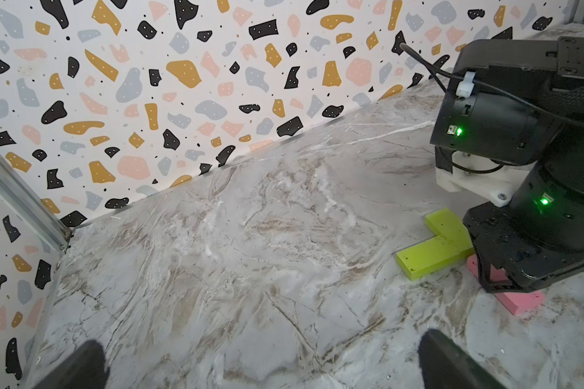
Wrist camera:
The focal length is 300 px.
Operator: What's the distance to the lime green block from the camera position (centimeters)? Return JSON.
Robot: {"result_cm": 33.4}
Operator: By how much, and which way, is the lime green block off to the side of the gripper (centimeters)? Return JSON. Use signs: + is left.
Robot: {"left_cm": -21.0}
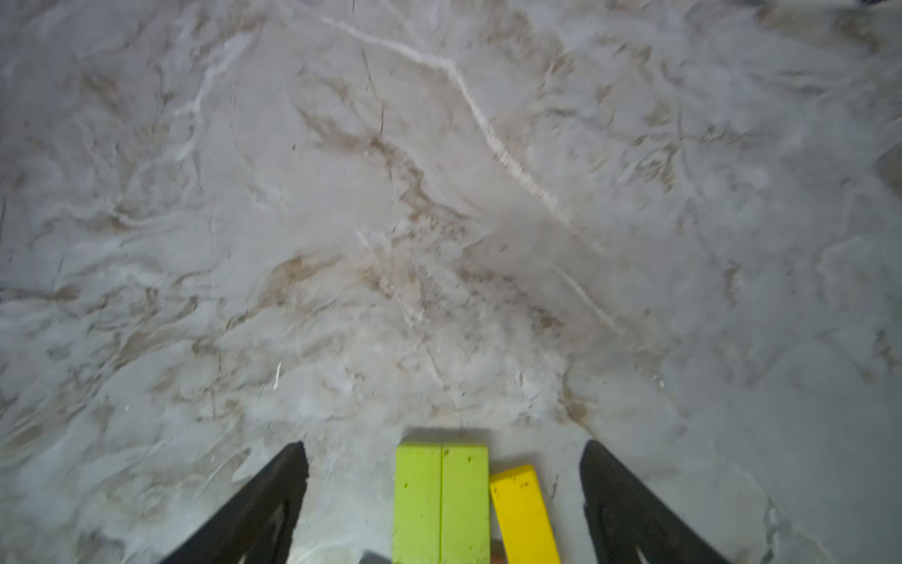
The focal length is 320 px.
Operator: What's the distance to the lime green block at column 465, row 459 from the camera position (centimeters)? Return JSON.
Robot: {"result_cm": 20.3}
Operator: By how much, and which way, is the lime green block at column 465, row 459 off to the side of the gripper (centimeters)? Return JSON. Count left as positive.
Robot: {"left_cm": -1.2}
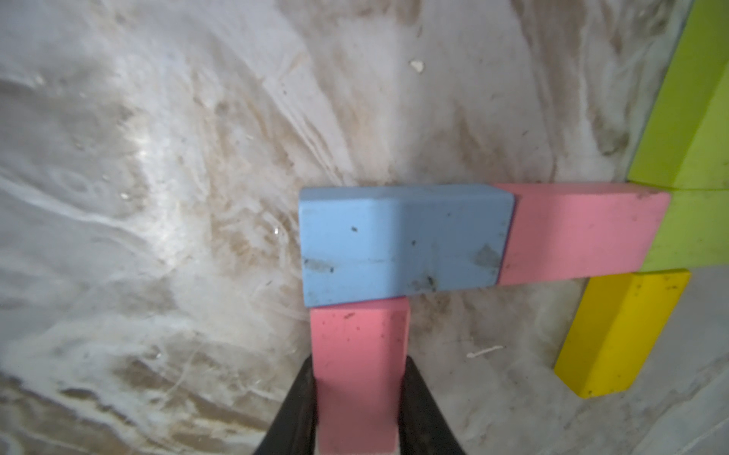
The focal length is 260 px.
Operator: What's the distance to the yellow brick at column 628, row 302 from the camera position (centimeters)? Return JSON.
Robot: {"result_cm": 10.0}
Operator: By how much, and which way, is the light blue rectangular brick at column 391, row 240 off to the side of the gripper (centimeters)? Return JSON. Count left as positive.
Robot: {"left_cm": -0.8}
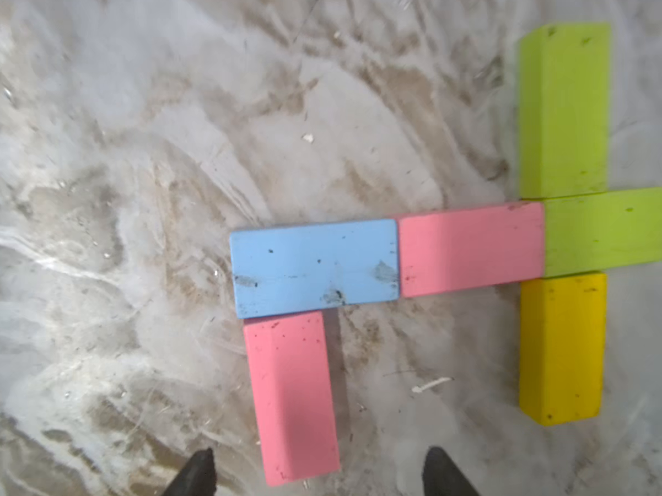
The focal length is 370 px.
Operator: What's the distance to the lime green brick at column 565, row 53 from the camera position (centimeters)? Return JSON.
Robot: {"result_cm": 13.9}
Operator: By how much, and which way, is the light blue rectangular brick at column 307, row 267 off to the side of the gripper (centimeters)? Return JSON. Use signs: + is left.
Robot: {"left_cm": 0.6}
